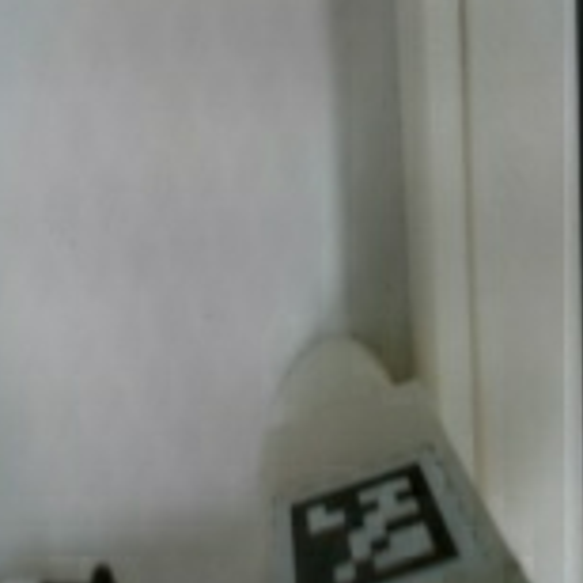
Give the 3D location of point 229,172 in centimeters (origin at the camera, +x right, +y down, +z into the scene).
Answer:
(-1.4, -1.5, 13.1)

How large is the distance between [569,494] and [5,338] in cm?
11.9

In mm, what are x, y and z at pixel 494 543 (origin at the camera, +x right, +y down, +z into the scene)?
(26, 18, 75)

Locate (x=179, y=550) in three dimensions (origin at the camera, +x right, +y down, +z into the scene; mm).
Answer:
(-26, 34, 140)

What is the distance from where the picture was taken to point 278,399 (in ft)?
0.448

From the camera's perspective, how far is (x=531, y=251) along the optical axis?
111 millimetres

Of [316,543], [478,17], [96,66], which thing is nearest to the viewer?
[316,543]

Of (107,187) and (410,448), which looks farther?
(107,187)

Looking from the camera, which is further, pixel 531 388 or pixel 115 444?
pixel 115 444

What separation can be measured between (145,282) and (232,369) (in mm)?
22

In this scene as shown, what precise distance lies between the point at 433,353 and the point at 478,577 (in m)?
0.046

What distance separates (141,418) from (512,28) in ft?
0.295

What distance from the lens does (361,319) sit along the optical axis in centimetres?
13.6

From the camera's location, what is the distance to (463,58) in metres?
0.108

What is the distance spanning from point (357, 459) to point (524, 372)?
0.040m

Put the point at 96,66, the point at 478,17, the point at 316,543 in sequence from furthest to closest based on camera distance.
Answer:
the point at 96,66
the point at 478,17
the point at 316,543

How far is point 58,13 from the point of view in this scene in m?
0.127

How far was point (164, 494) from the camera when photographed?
0.454ft

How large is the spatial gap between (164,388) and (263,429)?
0.074 ft

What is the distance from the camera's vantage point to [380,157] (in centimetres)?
13.2

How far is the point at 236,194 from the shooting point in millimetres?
132

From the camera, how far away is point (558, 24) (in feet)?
0.348

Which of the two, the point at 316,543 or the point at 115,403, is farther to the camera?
the point at 115,403
